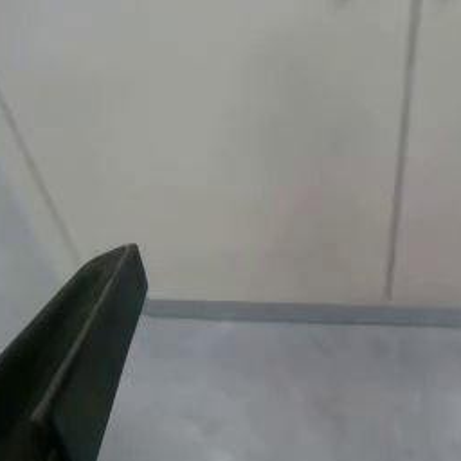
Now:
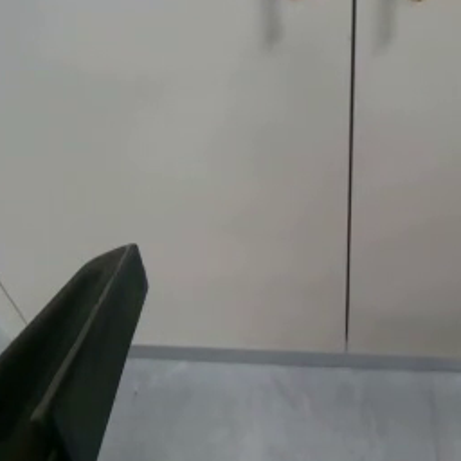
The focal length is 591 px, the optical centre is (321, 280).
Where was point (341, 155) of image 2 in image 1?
[396, 105]
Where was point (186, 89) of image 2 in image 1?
[261, 42]
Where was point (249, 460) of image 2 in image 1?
[294, 408]
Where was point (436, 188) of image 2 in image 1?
out of view
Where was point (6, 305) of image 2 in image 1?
[70, 259]
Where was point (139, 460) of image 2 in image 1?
[191, 408]
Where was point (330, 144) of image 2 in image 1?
[387, 95]
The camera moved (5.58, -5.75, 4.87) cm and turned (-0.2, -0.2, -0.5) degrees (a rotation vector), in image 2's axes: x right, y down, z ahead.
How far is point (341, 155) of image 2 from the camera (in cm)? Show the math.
In image 1: (396, 105)
Lens distortion: small
Without the rotation = (396, 105) rotated by (0.2, 0.2, 0.5) degrees = (400, 103)
Disparity in x = 400 - 341 = 59 px
Pixels from centre = 400 - 321 = 79 px
Depth = (focal length * move right - pixels from centre * move ahead) / disparity = (591 * 5.58 - 79 * 4.87) / 59 = (3297.78 - 384.73) / 59 = 2913.05 / 59 = 49.4 cm
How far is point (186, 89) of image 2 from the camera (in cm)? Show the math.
In image 1: (261, 42)
Lens distortion: small
Without the rotation = (261, 42) rotated by (0.2, 0.2, 0.5) degrees = (265, 39)
Disparity in x = 265 - 186 = 79 px
Pixels from centre = 265 - 321 = -56 px
Depth = (focal length * move right - pixels from centre * move ahead) / disparity = (591 * 5.58 - (-56) * 4.87) / 79 = (3297.78 - (-272.72)) / 79 = 3570.5 / 79 = 45.2 cm
